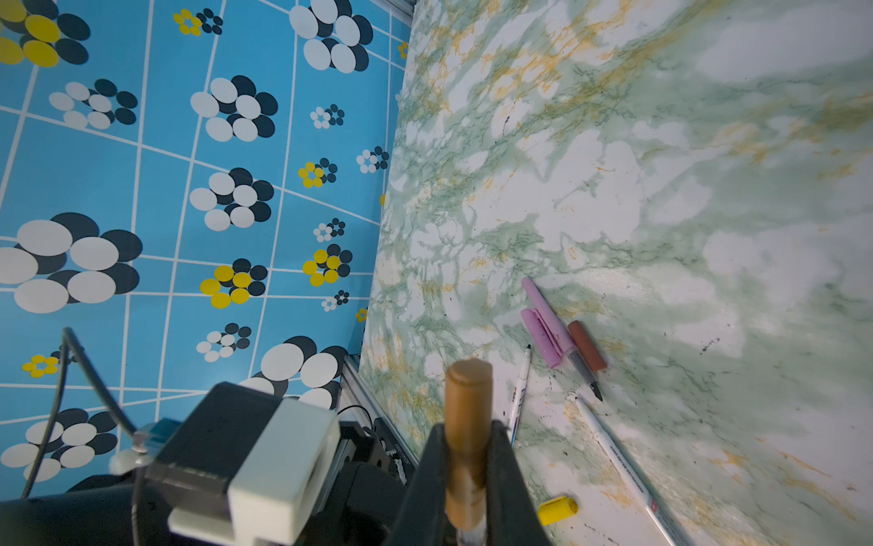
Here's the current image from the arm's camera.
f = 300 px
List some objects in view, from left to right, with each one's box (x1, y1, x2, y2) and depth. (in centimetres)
1. brown marker cap: [445, 359, 493, 530], 7.5 cm
2. white pen: [507, 344, 532, 445], 30.2 cm
3. purple marker cap: [521, 309, 562, 369], 28.3 cm
4. purple marker cap: [522, 277, 578, 356], 26.6 cm
5. purple marker: [522, 277, 603, 401], 28.3 cm
6. yellow marker cap: [537, 496, 578, 526], 26.2 cm
7. brown marker cap: [568, 321, 607, 372], 24.9 cm
8. white pen: [576, 395, 690, 546], 21.7 cm

